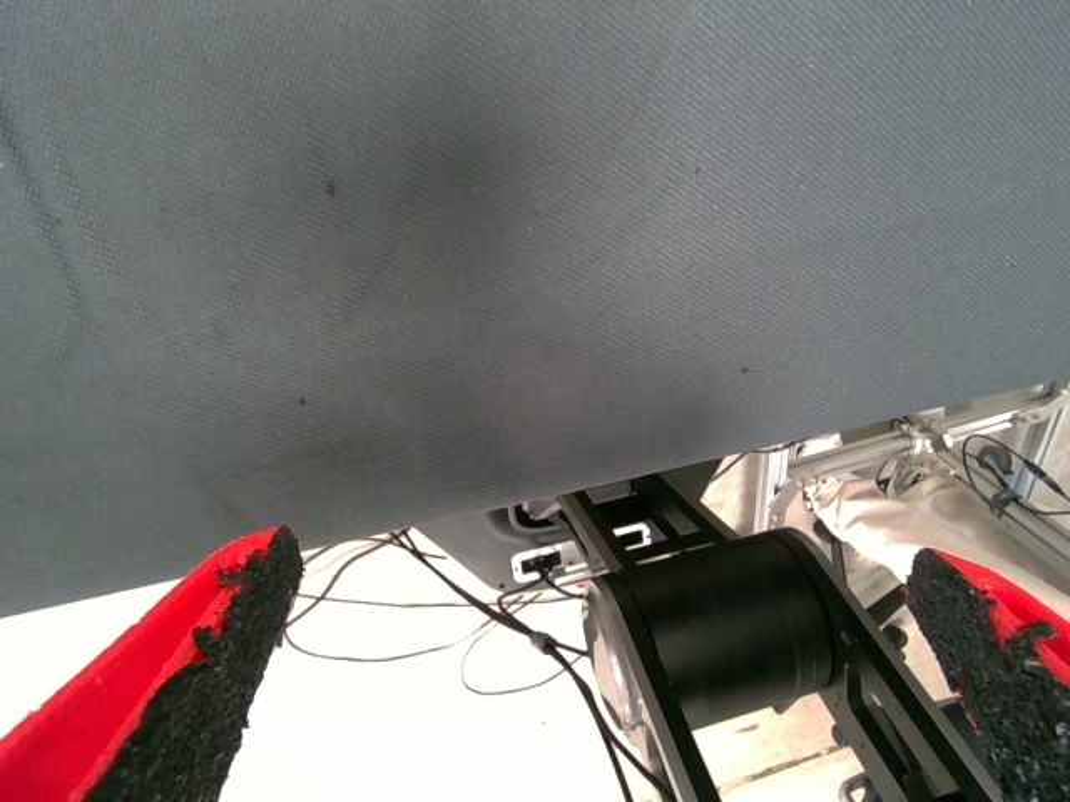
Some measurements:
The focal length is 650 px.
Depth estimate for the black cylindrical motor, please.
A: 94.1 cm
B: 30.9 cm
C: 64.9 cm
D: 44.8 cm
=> D
